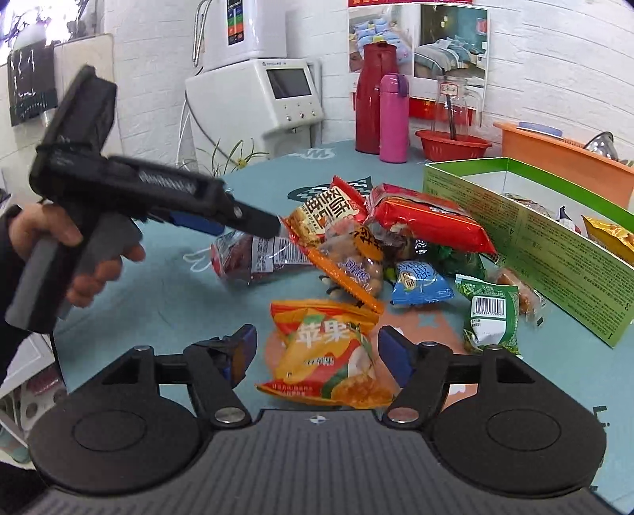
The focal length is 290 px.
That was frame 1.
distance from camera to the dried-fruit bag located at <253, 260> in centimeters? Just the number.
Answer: 24.3
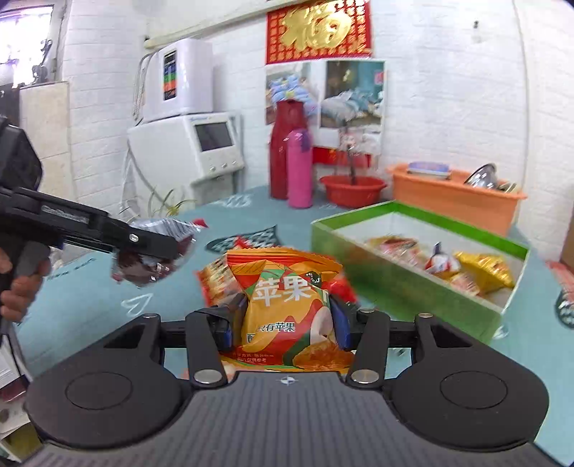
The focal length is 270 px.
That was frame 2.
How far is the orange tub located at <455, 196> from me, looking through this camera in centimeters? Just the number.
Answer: 43.5
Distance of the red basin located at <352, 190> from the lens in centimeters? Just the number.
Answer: 63.5
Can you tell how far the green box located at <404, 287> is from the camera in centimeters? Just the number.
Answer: 26.0
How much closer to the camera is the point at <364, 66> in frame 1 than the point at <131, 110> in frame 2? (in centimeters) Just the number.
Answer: 33.8
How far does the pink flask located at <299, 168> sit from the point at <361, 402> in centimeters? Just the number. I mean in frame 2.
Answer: 62.3
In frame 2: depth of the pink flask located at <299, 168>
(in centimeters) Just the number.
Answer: 64.0
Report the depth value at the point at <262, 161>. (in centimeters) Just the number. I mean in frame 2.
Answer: 92.8
